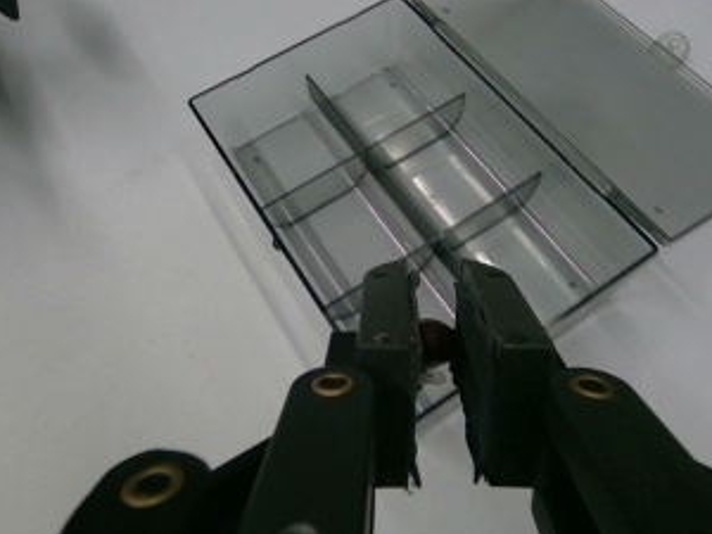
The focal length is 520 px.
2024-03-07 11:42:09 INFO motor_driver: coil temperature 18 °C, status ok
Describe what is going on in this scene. A black two-fingered gripper holds a small dark reddish-brown object between its tips. Beyond it, a clear plastic case with dividers lies open on a pale surface.
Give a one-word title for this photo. Gripper
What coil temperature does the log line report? The log line reports a coil temperature of 18 °C.
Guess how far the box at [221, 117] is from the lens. Its depth is about 267 mm.
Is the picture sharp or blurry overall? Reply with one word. Blurry
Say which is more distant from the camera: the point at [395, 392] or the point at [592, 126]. The point at [592, 126] is further away.
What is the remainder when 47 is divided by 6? The remainder is 5.
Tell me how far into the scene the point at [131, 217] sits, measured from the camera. Approximately 281 mm.
